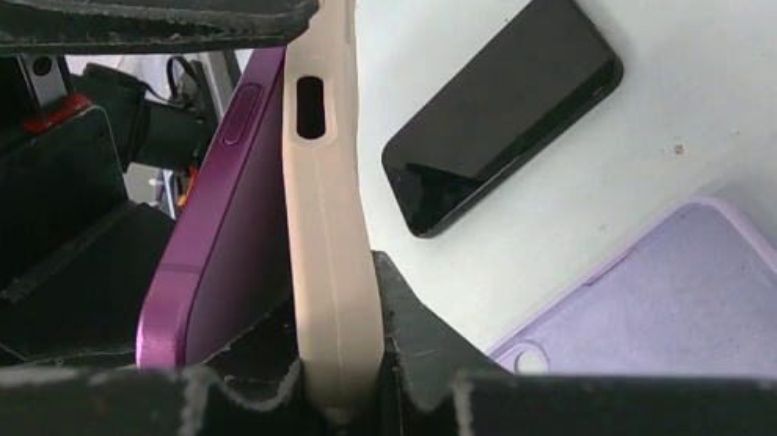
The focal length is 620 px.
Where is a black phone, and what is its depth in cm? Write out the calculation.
Position in the image: (499, 109)
Opposite edges: (394, 192), (595, 26)
Apparent size = √((595 − 394)² + (192 − 26)²) = 261 px
Physical size ≈ 14.5 cm
Distance from the camera = focal length × physical size ÷ apparent size = 620 × 14.5 ÷ 261 = 34.4 cm
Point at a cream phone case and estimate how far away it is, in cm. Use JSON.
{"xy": [327, 123], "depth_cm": 10.7}
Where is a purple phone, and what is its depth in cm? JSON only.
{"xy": [226, 218], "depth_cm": 10.1}
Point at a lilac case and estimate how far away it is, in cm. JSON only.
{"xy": [696, 297], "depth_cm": 24.2}
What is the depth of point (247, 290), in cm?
10.5
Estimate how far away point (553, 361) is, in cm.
28.4
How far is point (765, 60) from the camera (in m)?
0.24
